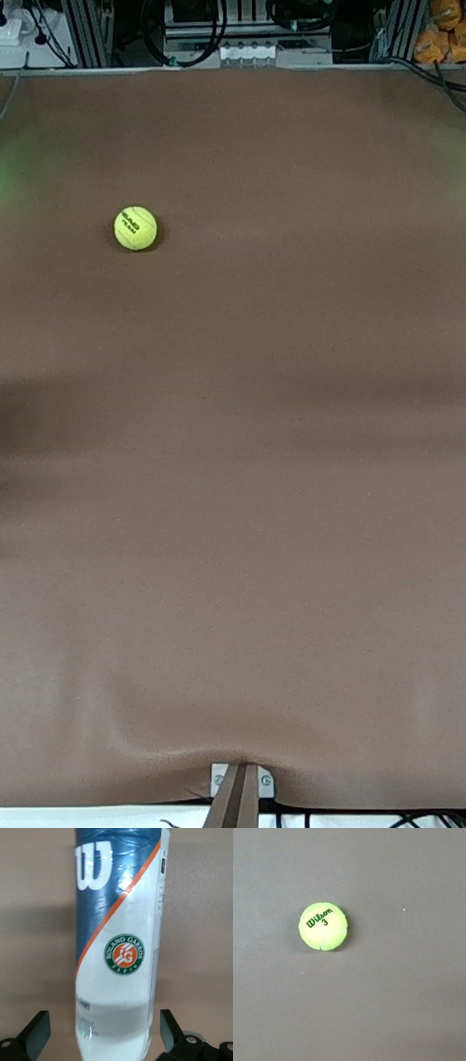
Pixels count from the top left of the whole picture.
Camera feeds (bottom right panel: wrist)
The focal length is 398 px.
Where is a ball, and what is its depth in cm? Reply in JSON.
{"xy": [323, 926], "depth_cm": 54.4}
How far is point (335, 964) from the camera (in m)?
0.61
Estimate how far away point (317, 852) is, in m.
0.59
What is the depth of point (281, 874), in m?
0.59
